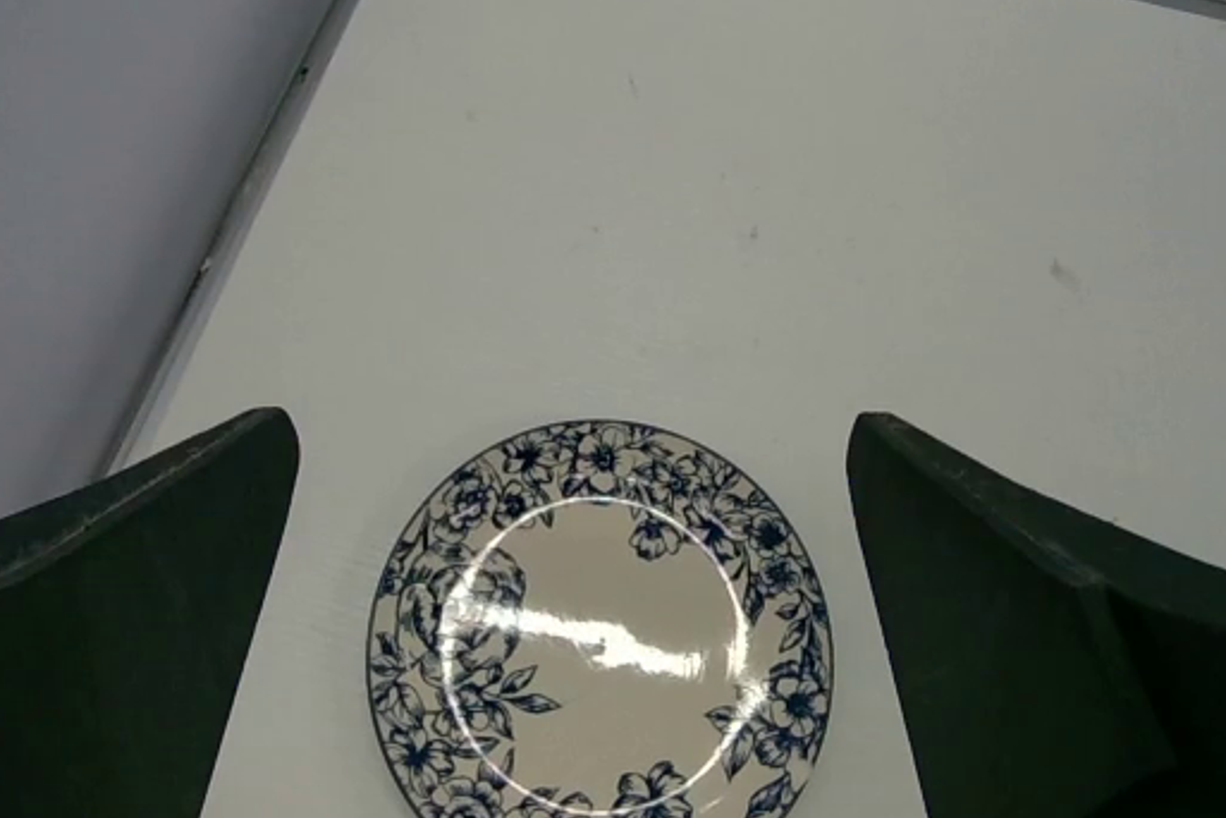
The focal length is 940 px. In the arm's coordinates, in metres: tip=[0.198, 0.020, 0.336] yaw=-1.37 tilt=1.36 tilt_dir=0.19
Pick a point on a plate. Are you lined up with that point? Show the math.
Plate: pixel (603, 651)
Going straight down, the gripper lands at: (543, 676)
Gap right in the image ≈ 0.028 m
Gap up in the image ≈ 0.012 m
Image right, in the arm's axes = (cos(yaw), sin(yaw)) = (cos(-1.37), sin(-1.37)) = (0.199, -0.980)
Image up, in the arm's axes = (-sin(yaw), cos(yaw)) = (0.980, 0.199)
Move = gap right * image right + gap up * image up = 0.028 * (0.199, -0.980) + 0.012 * (0.980, 0.199) = (0.017, -0.025) m
Goal = tip + move = (0.198, 0.020) + (0.017, -0.025) = (0.215, -0.005) m
Length of the move = sqrt(0.017^2 + (-0.025)^2) = 0.030 m
Lined up (within 0.02 m)? 0.030 >= 0.02, so no
